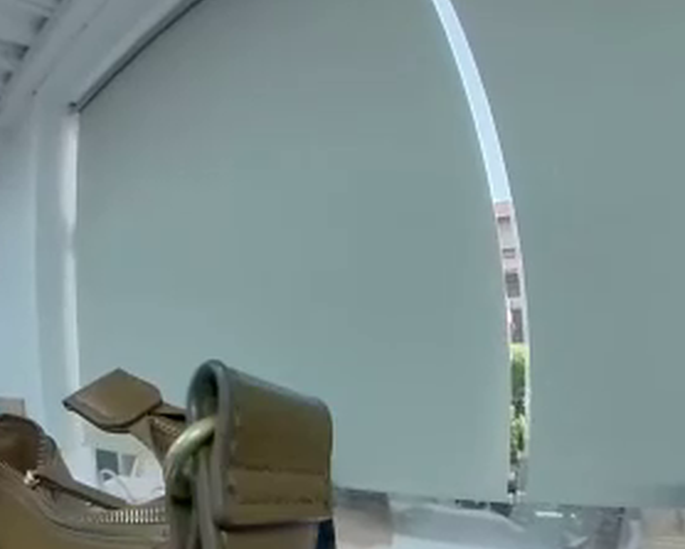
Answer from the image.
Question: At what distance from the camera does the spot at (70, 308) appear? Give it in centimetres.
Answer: 151.0

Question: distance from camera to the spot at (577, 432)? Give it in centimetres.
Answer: 69.8

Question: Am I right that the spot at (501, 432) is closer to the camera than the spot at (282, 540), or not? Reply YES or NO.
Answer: NO.

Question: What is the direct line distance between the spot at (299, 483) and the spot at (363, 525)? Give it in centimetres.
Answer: 143.9

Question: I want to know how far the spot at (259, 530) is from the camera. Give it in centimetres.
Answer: 7.1

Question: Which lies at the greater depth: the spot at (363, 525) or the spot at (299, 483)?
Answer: spot at (363, 525)

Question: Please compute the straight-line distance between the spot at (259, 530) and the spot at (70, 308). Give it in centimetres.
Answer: 193.7

